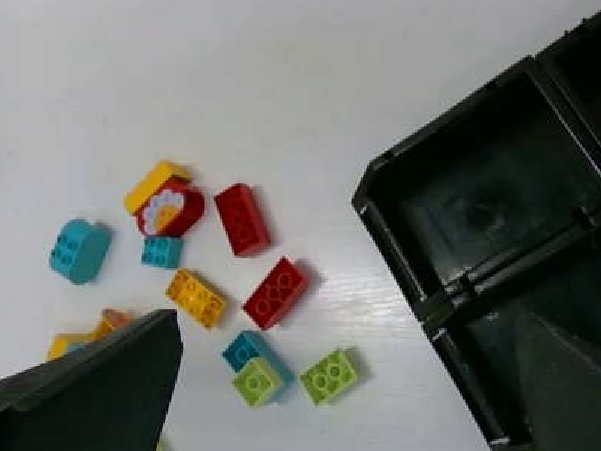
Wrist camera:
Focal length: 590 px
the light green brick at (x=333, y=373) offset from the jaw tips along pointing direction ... 16.4 centimetres
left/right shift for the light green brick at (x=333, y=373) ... left: 2.6 centimetres
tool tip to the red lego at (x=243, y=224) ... 41.7 centimetres
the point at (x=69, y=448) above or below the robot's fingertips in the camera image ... below
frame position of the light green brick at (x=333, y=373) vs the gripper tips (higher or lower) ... lower
